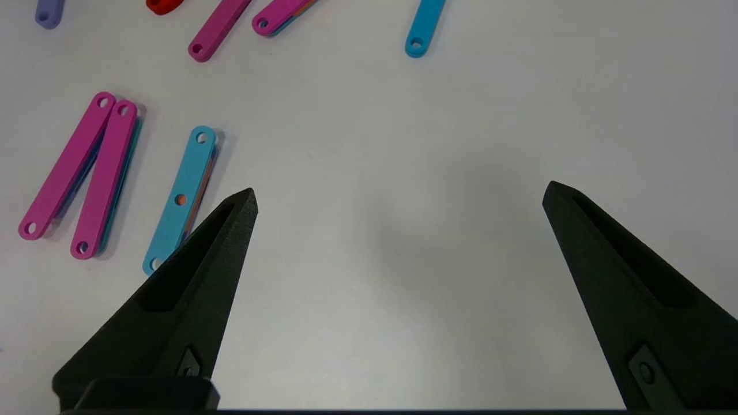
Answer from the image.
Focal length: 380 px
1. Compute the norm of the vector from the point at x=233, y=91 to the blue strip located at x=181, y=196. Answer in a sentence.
The straight-line distance between the point at x=233, y=91 and the blue strip located at x=181, y=196 is 9.5 centimetres.
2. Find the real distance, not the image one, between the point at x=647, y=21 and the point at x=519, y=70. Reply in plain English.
Straight-line distance, the point at x=647, y=21 to the point at x=519, y=70: 10.8 centimetres.
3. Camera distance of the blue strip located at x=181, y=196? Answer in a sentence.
The blue strip located at x=181, y=196 lies at roughly 28.5 centimetres from the camera.
